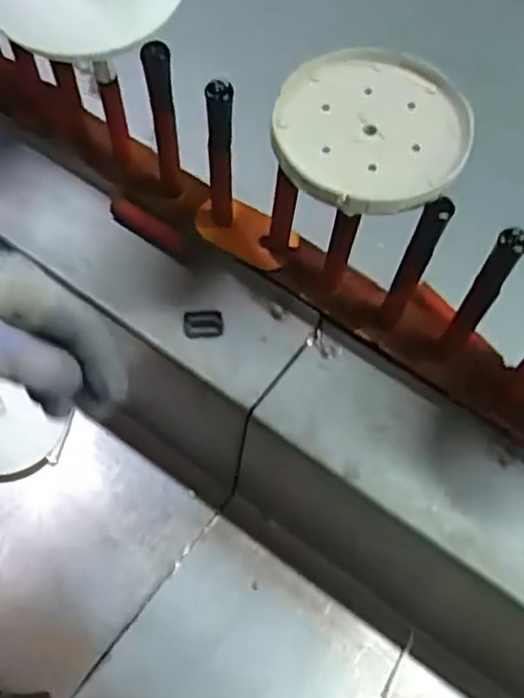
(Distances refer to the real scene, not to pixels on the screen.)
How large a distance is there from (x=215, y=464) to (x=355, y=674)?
223 mm

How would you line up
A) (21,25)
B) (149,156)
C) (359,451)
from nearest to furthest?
(21,25)
(359,451)
(149,156)

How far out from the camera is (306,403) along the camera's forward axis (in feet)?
1.743

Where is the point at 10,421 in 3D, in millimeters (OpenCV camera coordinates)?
(-246, 72, 674)

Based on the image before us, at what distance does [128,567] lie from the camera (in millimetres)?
642

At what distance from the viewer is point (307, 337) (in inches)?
21.99

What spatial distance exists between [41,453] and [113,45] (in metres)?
0.397

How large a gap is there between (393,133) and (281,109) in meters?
0.066

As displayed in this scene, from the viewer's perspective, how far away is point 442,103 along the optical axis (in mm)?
422

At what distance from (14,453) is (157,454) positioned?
137 mm

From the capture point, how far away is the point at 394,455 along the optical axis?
0.511 metres

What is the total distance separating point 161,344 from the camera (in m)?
0.556

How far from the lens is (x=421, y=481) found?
50.7 cm

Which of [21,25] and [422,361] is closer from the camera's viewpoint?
[21,25]

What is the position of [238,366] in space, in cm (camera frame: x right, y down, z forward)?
(-1.9, 1.4, 54.3)

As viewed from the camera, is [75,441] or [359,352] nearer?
[359,352]

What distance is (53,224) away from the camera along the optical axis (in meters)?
0.610

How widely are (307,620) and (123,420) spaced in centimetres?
25.9

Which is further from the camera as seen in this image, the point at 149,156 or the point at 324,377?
the point at 149,156

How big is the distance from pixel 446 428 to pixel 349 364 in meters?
0.085

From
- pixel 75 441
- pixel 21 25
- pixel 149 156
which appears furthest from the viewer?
pixel 75 441

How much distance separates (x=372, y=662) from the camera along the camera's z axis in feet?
2.005

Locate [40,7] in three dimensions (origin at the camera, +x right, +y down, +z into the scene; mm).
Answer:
(-131, -201, 422)
